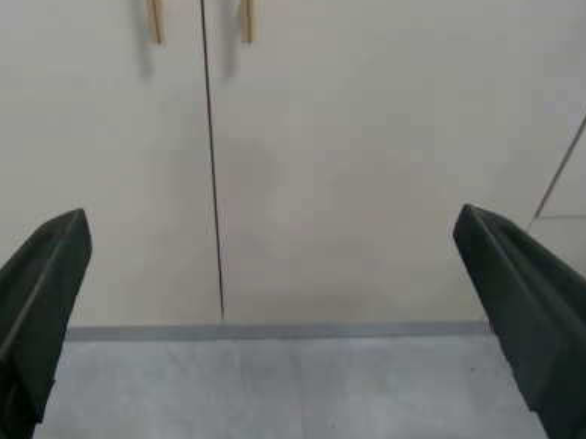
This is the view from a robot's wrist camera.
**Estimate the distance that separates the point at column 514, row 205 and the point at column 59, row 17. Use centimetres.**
about 55 cm

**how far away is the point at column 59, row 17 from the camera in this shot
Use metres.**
about 0.43 m

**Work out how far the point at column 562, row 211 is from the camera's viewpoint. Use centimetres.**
about 65 cm

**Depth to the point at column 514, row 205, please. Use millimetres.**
about 636 mm

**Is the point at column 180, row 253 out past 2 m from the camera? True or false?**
false

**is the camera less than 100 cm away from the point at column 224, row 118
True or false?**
true

